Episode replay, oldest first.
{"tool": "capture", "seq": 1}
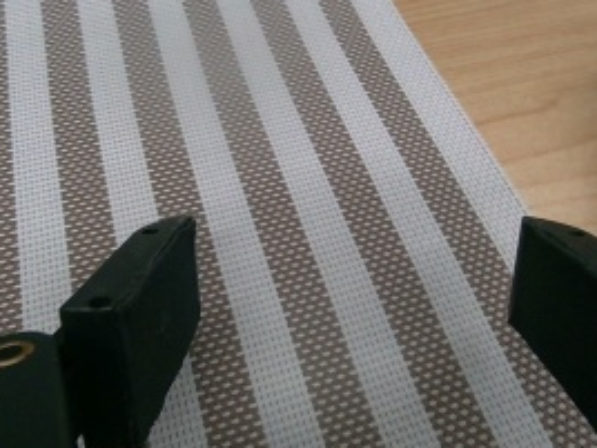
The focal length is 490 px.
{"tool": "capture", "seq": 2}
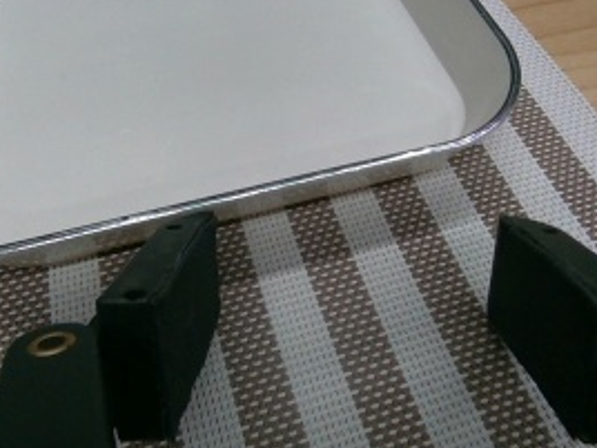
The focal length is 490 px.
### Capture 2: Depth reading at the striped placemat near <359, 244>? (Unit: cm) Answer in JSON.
{"estimate_cm": 11}

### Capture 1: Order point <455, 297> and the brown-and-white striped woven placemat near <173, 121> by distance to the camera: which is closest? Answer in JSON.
{"estimate": "point <455, 297>"}

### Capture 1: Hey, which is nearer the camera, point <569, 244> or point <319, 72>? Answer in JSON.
{"estimate": "point <569, 244>"}

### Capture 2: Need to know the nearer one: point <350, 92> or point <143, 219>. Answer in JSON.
{"estimate": "point <143, 219>"}

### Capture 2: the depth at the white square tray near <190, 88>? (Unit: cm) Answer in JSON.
{"estimate_cm": 14}

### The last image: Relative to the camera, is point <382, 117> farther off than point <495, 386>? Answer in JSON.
{"estimate": true}

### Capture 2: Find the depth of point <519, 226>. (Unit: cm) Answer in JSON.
{"estimate_cm": 8}

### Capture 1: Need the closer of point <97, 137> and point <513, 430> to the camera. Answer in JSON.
{"estimate": "point <513, 430>"}

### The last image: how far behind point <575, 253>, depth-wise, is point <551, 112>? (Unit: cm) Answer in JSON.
{"estimate_cm": 6}

